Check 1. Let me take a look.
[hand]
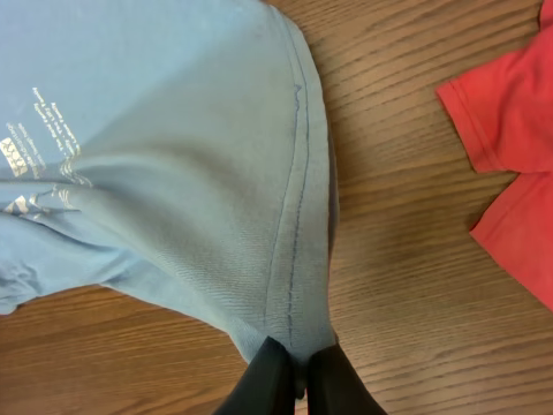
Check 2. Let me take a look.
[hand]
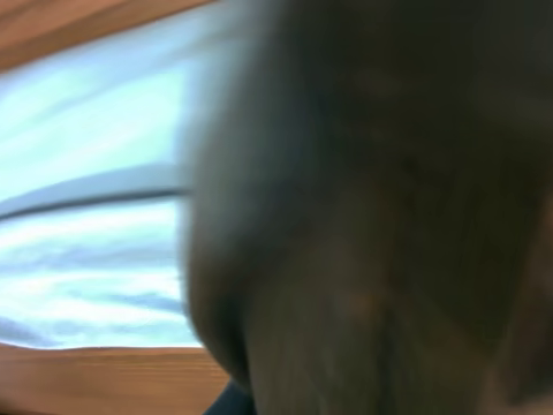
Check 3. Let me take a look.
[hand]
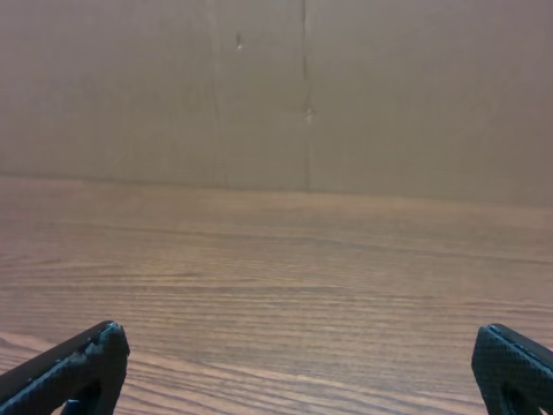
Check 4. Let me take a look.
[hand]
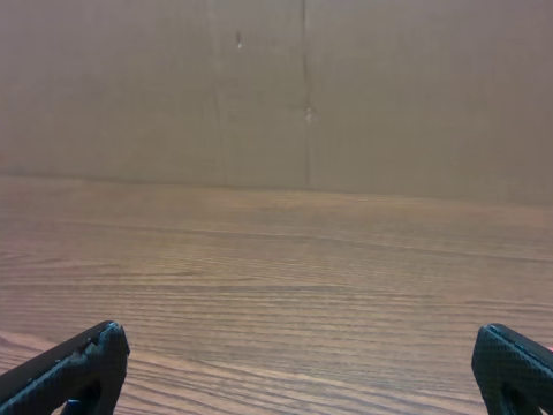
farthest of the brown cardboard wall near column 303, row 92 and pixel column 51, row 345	the brown cardboard wall near column 303, row 92
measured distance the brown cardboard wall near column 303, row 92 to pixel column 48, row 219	43.9 cm
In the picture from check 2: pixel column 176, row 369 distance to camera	30.1 cm
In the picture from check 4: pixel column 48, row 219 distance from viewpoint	59.4 cm
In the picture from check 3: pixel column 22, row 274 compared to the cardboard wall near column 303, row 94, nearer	pixel column 22, row 274
